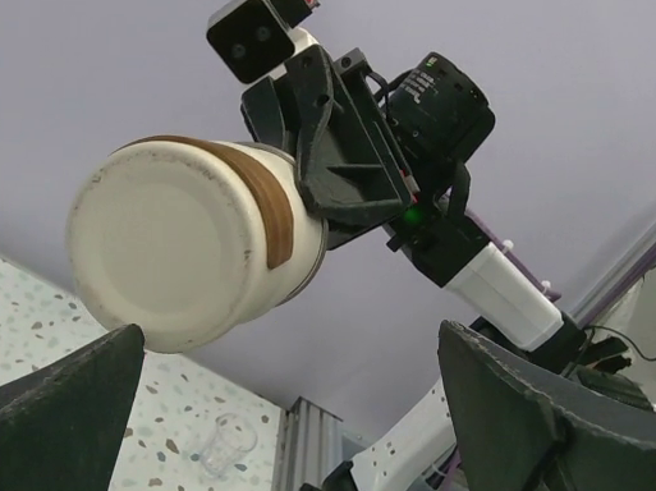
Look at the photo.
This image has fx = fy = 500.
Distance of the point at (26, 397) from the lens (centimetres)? 8.8 centimetres.
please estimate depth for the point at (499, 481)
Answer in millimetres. 102 millimetres.
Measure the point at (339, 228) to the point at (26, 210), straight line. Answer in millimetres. 787 millimetres.
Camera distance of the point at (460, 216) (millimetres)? 382 millimetres.
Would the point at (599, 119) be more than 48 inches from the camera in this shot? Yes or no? No.
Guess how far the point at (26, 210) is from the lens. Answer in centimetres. 82.6 centimetres.
